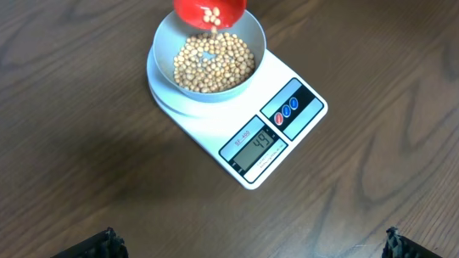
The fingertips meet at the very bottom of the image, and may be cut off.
vertical offset, wrist-cam image, gripper line to the bowl @ (173, 32)
[cm]
Answer:
5.7 up
For alignment with the bowl @ (173, 32), would you move the gripper left or right?
Answer:
left
Work out how far the gripper fingertips are from the scale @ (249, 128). [cm] Just the number.
Answer:
25.0
Please report the left/right offset of the display from the gripper. [cm]
Answer:
0.9 to the right
the depth at the display (cm)? Just the number.
Answer:
33.7
